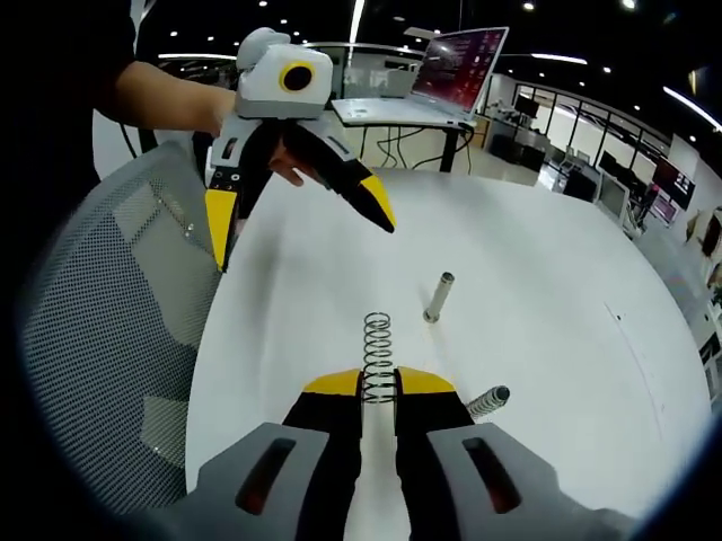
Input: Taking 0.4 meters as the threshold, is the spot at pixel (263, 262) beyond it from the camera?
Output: Nope.
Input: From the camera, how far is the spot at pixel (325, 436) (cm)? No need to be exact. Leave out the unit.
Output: 5
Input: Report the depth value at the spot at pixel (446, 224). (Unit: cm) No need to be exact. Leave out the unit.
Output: 37
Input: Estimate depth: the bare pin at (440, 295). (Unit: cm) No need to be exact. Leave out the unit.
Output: 20
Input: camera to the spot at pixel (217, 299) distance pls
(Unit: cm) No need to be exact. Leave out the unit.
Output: 22
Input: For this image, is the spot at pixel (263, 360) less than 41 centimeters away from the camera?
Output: Yep.
